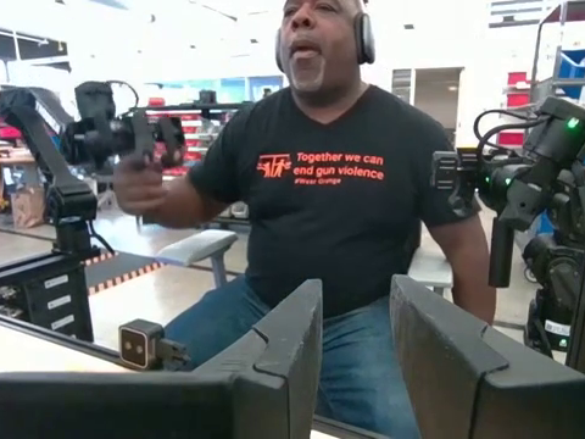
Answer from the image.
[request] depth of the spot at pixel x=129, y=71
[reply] 453.4 centimeters
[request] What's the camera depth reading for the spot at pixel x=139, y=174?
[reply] 59.1 centimeters
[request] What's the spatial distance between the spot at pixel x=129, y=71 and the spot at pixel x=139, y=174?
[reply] 453.6 centimeters
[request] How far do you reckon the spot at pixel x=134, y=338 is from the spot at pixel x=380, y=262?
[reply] 39.6 centimeters
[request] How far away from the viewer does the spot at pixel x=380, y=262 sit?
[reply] 67.0 centimeters
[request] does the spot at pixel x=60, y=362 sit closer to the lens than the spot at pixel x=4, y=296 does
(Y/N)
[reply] Y
